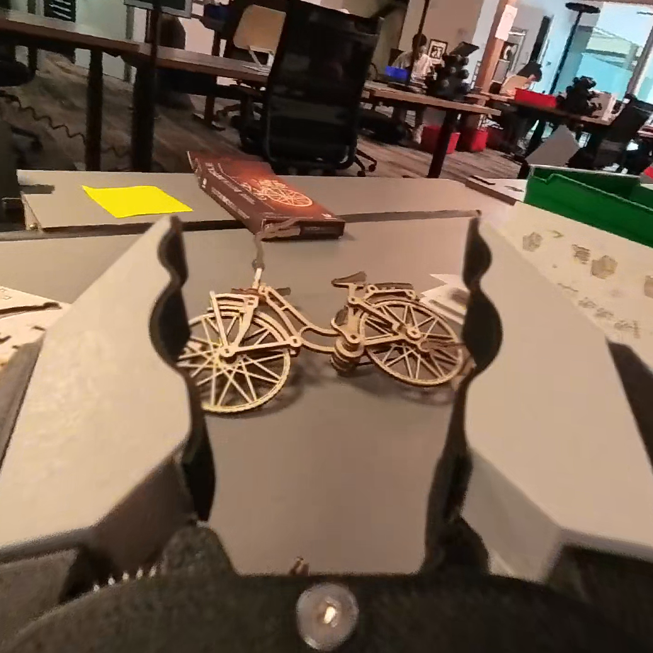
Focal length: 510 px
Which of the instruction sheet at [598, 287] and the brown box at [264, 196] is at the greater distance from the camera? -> The brown box.
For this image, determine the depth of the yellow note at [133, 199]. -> Around 0.483 meters.
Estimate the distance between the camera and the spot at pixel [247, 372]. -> Around 0.268 meters.
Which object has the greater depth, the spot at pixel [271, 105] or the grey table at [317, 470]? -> The spot at pixel [271, 105].
